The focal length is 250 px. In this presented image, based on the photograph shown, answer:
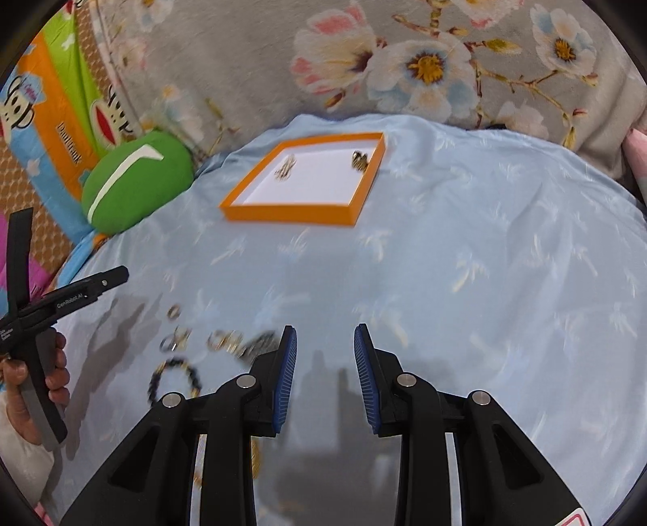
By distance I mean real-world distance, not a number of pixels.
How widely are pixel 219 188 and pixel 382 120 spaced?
1.119 feet

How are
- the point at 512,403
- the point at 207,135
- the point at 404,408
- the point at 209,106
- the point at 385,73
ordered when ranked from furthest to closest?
the point at 207,135
the point at 209,106
the point at 385,73
the point at 512,403
the point at 404,408

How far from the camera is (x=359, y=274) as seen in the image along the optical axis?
22.6 cm

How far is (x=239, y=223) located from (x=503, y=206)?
1.186ft

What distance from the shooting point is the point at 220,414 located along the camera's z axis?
61mm

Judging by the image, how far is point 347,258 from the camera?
245 millimetres

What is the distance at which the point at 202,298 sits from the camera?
0.244 m

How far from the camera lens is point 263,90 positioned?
425mm

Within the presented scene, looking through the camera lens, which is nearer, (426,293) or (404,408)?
(404,408)

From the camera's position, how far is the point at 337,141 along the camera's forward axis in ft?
1.337

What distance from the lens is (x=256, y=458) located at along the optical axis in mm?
122

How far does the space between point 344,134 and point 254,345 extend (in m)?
0.375

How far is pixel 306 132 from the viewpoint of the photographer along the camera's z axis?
0.425 metres

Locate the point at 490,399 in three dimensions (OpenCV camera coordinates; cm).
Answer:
(5.5, 4.2, 6.2)

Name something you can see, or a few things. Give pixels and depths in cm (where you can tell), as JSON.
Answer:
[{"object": "green round cushion", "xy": [138, 180], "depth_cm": 47.4}, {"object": "pearl bracelet", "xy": [285, 169]}, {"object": "gold watch", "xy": [359, 159], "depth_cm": 36.2}, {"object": "dark bead bracelet", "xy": [174, 380]}, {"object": "floral blanket", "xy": [404, 61]}]

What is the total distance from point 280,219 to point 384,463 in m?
0.285

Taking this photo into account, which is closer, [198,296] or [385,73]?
[198,296]

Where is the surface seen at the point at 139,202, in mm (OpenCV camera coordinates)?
(-463, -173, 481)
